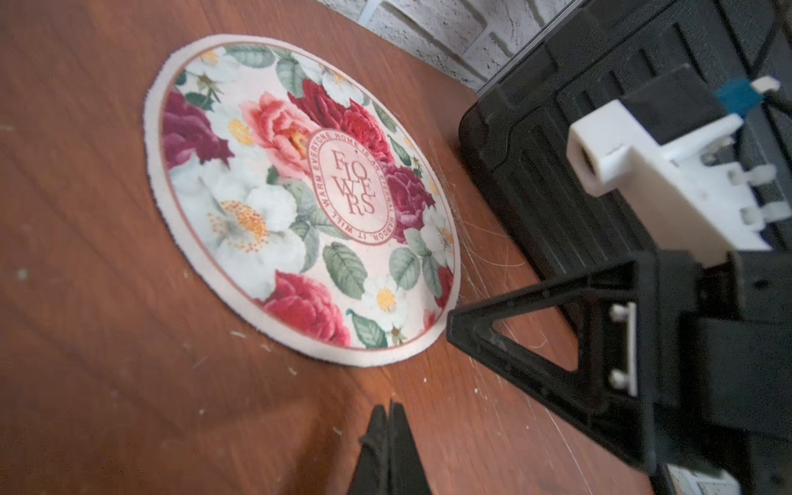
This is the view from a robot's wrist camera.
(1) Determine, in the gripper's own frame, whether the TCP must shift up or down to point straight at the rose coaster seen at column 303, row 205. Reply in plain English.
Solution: To aim directly at the rose coaster seen at column 303, row 205, the end effector must shift, in its own frame, up.
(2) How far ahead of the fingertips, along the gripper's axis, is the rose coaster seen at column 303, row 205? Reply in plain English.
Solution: Measured along the approach axis, the fingertips are short of the rose coaster seen at column 303, row 205 by 6.2 centimeters.
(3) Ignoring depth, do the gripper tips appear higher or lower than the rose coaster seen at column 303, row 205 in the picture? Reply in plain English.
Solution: In the picture, the gripper tips appear lower than the rose coaster seen at column 303, row 205.
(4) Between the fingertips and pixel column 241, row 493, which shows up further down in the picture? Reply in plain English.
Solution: Pixel column 241, row 493 is further down in the picture.
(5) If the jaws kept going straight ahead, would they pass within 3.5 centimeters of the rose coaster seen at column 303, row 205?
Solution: no
